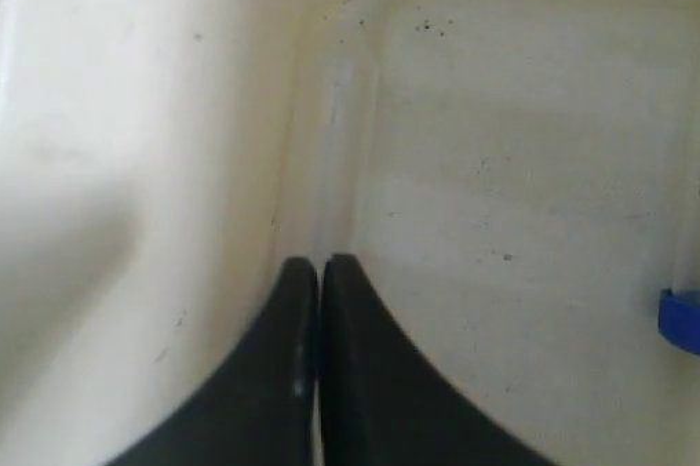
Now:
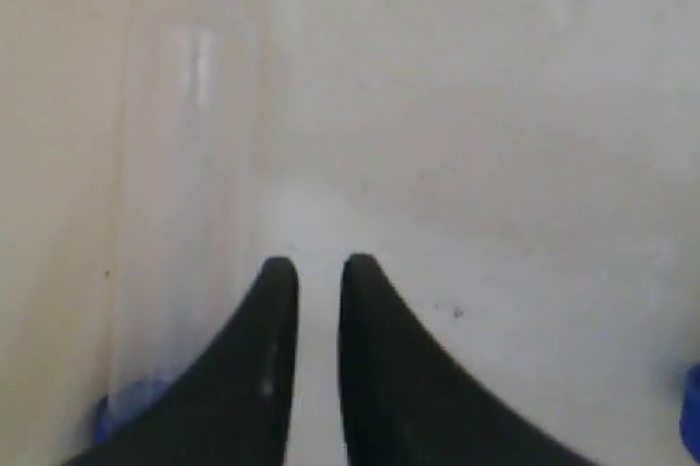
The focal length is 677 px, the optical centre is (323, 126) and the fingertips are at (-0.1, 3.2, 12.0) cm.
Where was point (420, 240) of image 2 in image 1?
[479, 208]
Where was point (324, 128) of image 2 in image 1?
[417, 132]
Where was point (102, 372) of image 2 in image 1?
[266, 283]
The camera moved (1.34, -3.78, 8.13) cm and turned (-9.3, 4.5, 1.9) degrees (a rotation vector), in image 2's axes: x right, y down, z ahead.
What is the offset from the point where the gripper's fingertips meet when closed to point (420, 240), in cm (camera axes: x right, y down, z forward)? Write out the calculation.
Match in image 1: (479, 208)
Lens distortion: small
Corrected for the turn = (479, 208) rotated by (9.3, -4.5, -1.9) degrees = (424, 93)
Disparity in y = 93 - 240 = -147 px
Pixels from centre = 93 - 126 = -33 px
Depth = (focal length * move down - pixels from centre * move ahead) / disparity = (677 * (-3.78) - (-33) * 8.13) / (-147) = (-2559.06 - (-268.29)) / (-147) = -2290.77 / (-147) = 15.6 cm
Right of the camera = (x - centre x) * depth / focal length = (420 - 323) * 15.6 / 677 = 2.2 cm
Down from the camera = (y - centre y) * depth / focal length = (240 - 126) * 15.6 / 677 = 2.6 cm
Offset = (right, down, depth) - fingertips = (2.2, 2.6, 15.6) - (-0.1, 3.2, 12.0) = (2.3, -0.6, 3.6) cm
Would closing now pinch that exact spot? no
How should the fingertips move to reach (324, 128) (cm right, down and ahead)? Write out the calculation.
Match in image 1: (417, 132)
Lens distortion: small
Corrected for the turn = (417, 132) rotated by (9.3, -4.5, -1.9) degrees = (362, 19)
Disparity in y = 19 - 128 = -109 px
Pixels from centre = 19 - 126 = -107 px
Depth = (focal length * move down - pixels from centre * move ahead) / disparity = (677 * (-3.78) - (-107) * 8.13) / (-109) = (-2559.06 - (-869.91)) / (-109) = -1689.15 / (-109) = 15.5 cm
Right of the camera = (x - centre x) * depth / focal length = (324 - 323) * 15.5 / 677 = 0.0 cm
Down from the camera = (y - centre y) * depth / focal length = (128 - 126) * 15.5 / 677 = 0.0 cm
Offset = (right, down, depth) - fingertips = (0.0, 0.0, 15.5) - (-0.1, 3.2, 12.0) = (0.1, -3.2, 3.5) cm
Would closing now pinch that exact spot? no
